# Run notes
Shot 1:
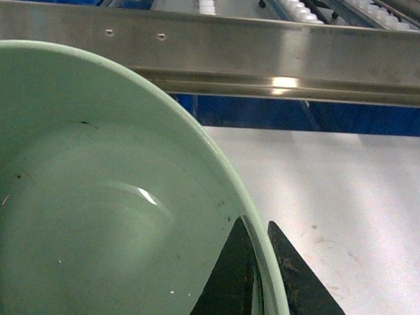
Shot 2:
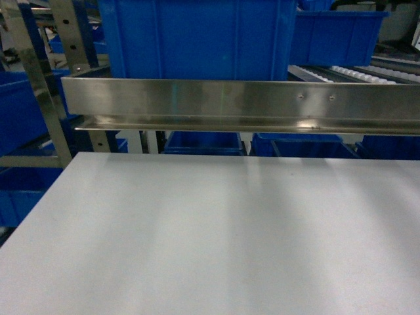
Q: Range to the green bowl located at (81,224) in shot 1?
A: 4.6 in
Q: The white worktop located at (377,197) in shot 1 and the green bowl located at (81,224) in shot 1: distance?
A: 18.0 in
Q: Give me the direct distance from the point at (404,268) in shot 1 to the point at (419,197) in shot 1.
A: 5.1 in
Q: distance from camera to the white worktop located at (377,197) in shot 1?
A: 19.1 in
